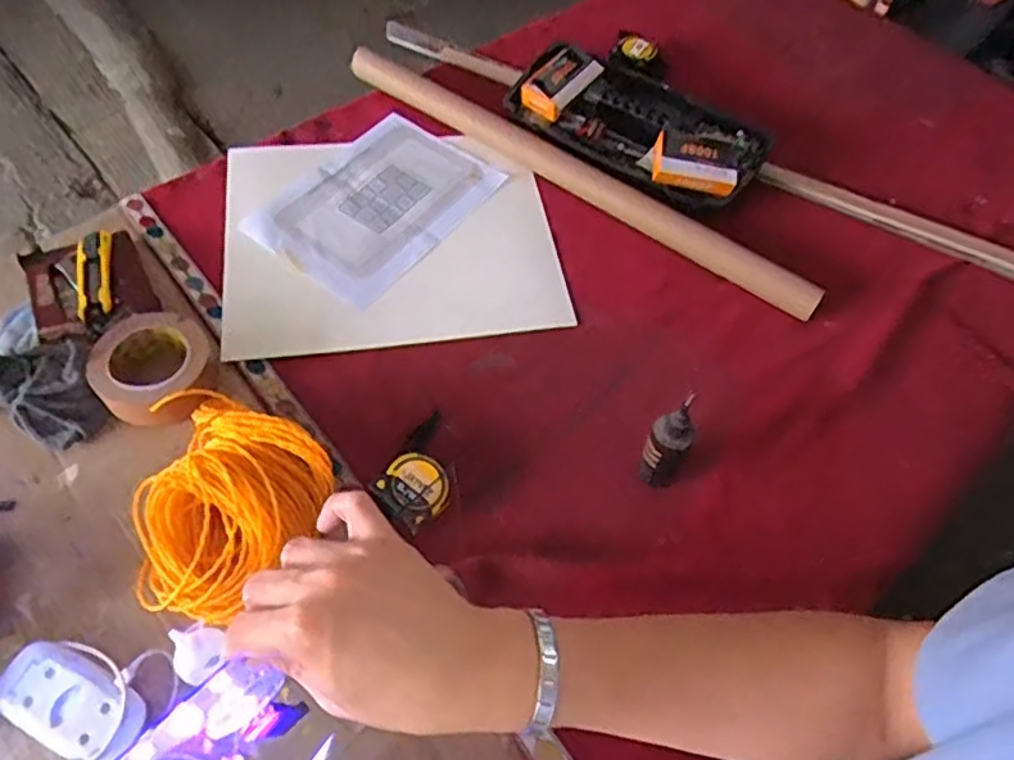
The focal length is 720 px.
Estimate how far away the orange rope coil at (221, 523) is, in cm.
66.8
